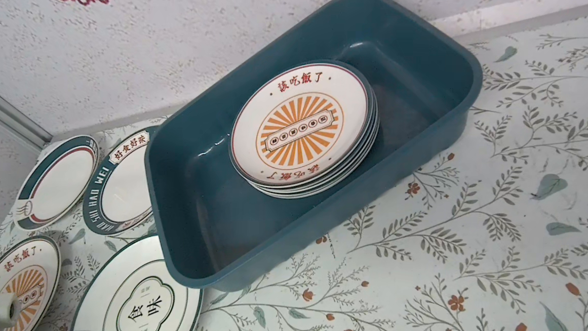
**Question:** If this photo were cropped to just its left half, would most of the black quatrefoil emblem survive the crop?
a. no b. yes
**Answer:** b

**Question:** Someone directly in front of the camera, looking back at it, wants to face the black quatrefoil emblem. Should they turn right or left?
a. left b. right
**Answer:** b

